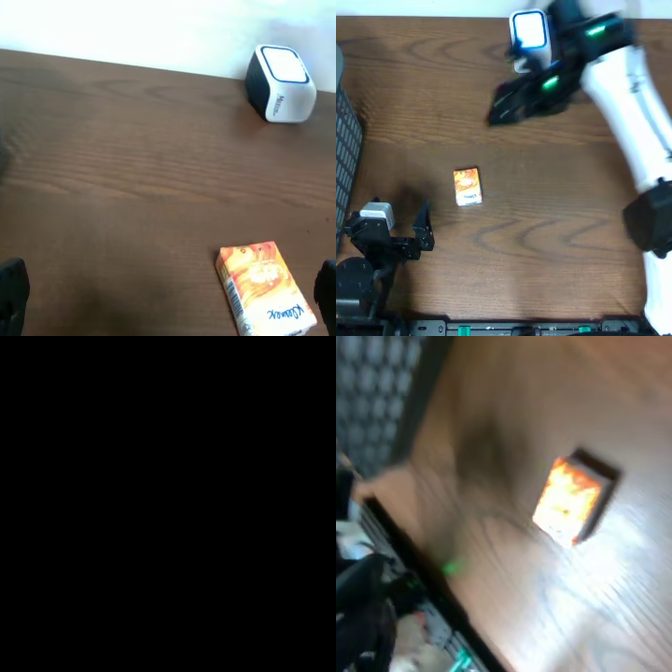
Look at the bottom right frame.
gripper opening for the box seen at [573, 497]:
61 mm
the box seen at [573, 497] length:
88 mm
the box seen at [573, 497] observed depth:
272 mm
